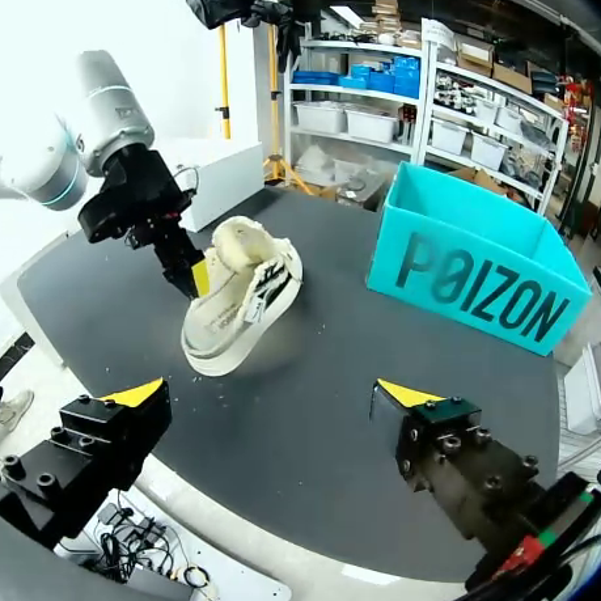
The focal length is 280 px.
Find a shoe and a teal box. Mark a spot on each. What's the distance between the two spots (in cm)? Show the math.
Shoe: pixel (233, 305), depth ≈ 37.4 cm
Teal box: pixel (481, 286), depth ≈ 32.6 cm
Offset across the image ≈ 36.5 cm
Depth offset = 37.4 − 32.6 = 4.8 cm
Straight-line distance = √(offset across the image² + depth offset²) = √(36.5² + 4.8²) = 36.8 cm
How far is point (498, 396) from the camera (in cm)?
27.6
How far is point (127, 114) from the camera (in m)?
0.23
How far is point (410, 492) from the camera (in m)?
0.21
